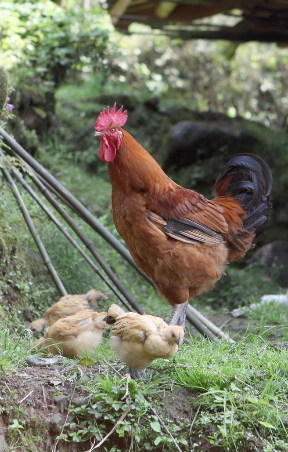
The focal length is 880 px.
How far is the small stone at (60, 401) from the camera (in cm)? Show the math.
Endpoints: (53, 401), (69, 401)
Actual size ≈ 11.4 cm
Size in the image = 69 − 53 = 16 px
Depth = focal length × actual size / size in the image = 880 × 11.4 / 16 = 627.0 cm
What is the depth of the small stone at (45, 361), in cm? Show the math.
Endpoints: (26, 362), (62, 362)
Actual size ≈ 30.0 cm
Size in the image = 62 − 26 = 36 px
Depth = focal length × actual size / size in the image = 880 × 30.0 / 36 = 733.3 cm
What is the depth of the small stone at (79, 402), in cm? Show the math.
Endpoints: (71, 401), (88, 401)
Actual size ≈ 12.4 cm
Size in the image = 88 − 71 = 17 px
Depth = focal length × actual size / size in the image = 880 × 12.4 / 17 = 641.9 cm
